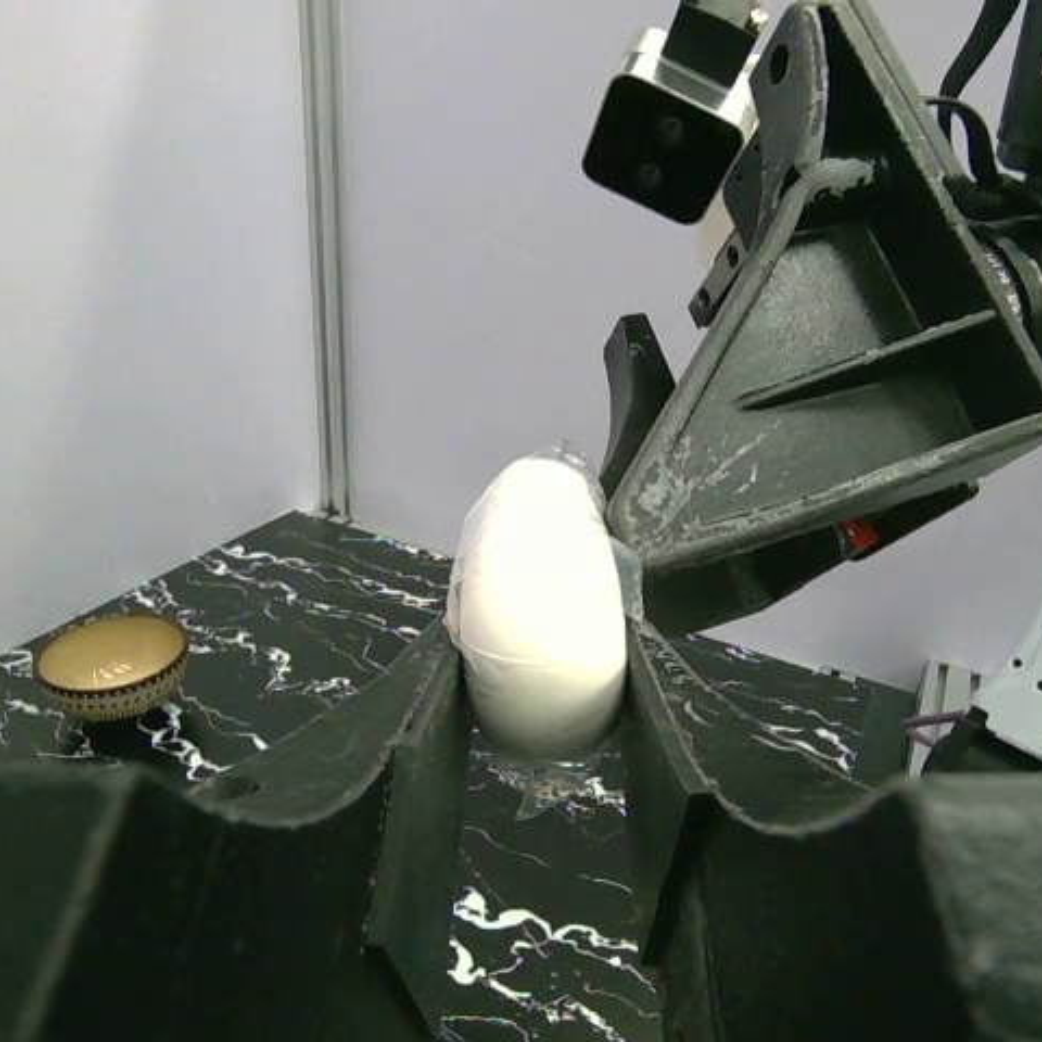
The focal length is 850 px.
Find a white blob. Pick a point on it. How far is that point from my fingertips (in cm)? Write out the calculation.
Where the fingertips would meet: at (543, 639), depth ≈ 14.9 cm
White blob: at (535, 617), depth ≈ 11.8 cm
Ahead = object depth − fingertip depth = 11.8 − 14.9 = -3.1 cm
Right of the fingertips ≈ -0.1 cm
Down from the fingertips ≈ -0.7 cm
Total distance = √(ahead² + right² + down²) = √((-3.1)² + (-0.1)² + (-0.7)²) = 3.2 cm
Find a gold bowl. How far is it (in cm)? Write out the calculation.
Pixel: (113, 667)
Edges: (35, 667), (183, 667)
Span in pixels = 183 − 35 = 148 px
Real span ≈ 10.9 cm
Depth = focal length × real span ÷ span in pixels = 850 × 10.9 ÷ 148 = 62.6 cm
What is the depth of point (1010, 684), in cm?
49.7
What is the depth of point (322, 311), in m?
0.99
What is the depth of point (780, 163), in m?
0.17
